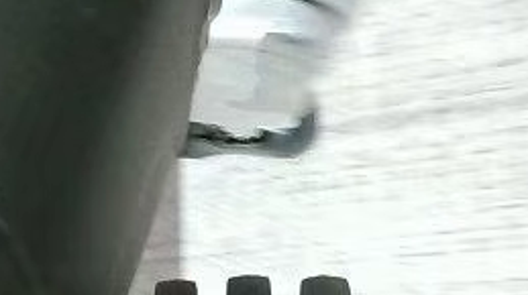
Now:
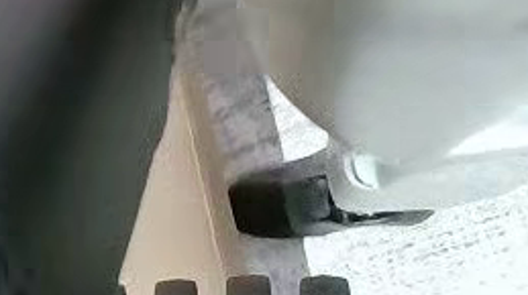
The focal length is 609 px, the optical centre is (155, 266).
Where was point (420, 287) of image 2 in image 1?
[283, 228]
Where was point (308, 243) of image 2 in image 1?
[191, 167]
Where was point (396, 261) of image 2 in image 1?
[266, 199]
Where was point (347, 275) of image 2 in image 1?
[220, 205]
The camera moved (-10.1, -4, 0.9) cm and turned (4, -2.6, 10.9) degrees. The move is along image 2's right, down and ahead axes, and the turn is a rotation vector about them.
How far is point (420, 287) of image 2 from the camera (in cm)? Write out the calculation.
Same point in image 1: (283, 228)
Lens distortion: small
Corrected for the turn = (283, 228) rotated by (-4, 2.6, -10.9) degrees = (306, 244)
Parallax in x = 306 - 420 = -114 px
Pixels from centre = 306 - 155 = 151 px
Depth = (focal length * move right - pixels from centre * move ahead) / parallax = (609 * (-10.1) - 151 * 0.9) / (-114) = (-6150.9 - 135.9) / (-114) = -6286.8 / (-114) = 55.1 cm
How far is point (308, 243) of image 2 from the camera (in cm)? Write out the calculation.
Same point in image 1: (191, 167)
Lens distortion: small
Corrected for the turn = (191, 167) rotated by (-4, 2.6, -10.9) degrees = (203, 202)
Parallax in x = 203 - 308 = -105 px
Pixels from centre = 203 - 155 = 48 px
Depth = (focal length * move right - pixels from centre * move ahead) / parallax = (609 * (-10.1) - 48 * 0.9) / (-105) = (-6150.9 - 43.2) / (-105) = -6194.1 / (-105) = 59.0 cm
